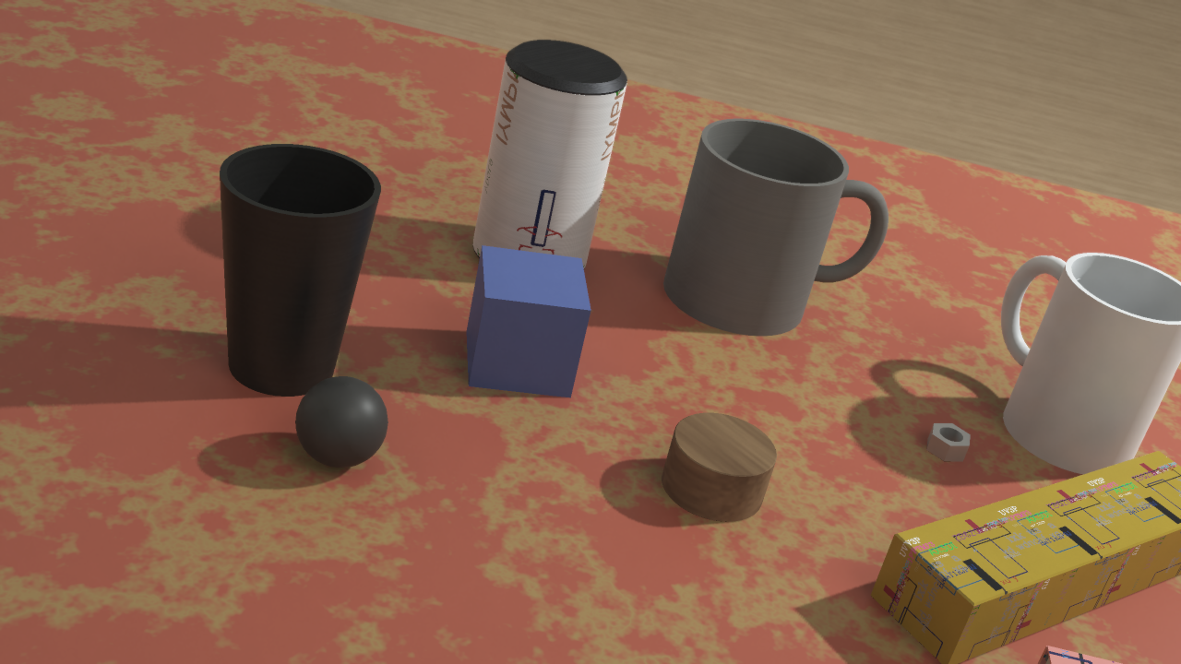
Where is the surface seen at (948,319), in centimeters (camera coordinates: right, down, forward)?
(21.6, -0.8, 87.3)

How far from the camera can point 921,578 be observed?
0.606 m

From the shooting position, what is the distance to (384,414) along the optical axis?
2.056ft

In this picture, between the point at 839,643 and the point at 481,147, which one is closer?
the point at 839,643

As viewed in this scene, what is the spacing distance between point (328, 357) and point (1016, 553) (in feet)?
1.049

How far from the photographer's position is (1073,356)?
0.730 meters

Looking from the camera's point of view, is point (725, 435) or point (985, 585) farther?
point (725, 435)

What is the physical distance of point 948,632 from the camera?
597 millimetres

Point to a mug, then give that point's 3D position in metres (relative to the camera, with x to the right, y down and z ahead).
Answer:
[762,227], at (0.092, -0.056, 0.773)

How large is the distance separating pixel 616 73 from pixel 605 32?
2612 mm

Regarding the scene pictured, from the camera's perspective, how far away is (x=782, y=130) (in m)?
0.829

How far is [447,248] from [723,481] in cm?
25.5

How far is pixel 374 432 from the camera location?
2.033 feet

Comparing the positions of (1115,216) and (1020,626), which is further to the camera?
(1115,216)

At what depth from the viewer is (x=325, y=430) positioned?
2.007ft

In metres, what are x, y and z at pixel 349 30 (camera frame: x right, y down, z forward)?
(-0.180, -0.225, 1.081)

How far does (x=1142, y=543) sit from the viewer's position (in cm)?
64.6

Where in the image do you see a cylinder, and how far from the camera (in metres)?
[719,467], 0.647 metres

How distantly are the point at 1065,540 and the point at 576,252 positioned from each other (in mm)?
307
